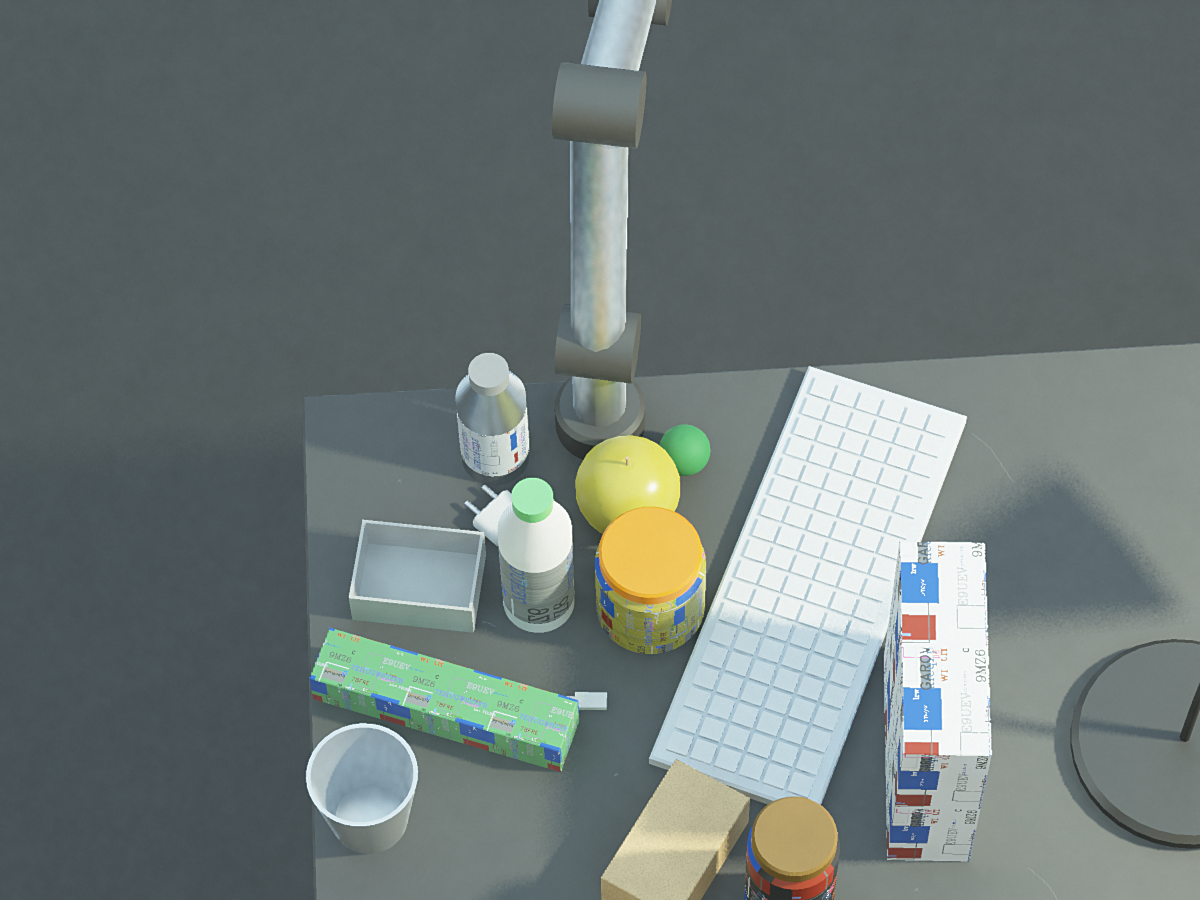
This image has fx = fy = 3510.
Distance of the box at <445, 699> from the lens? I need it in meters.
2.59 m
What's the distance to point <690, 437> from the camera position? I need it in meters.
2.69 m
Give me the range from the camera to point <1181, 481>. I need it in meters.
2.71 m
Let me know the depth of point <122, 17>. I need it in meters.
3.85 m
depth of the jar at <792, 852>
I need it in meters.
2.41 m
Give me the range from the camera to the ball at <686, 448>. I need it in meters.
2.69 m
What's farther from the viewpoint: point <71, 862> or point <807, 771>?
point <71, 862>
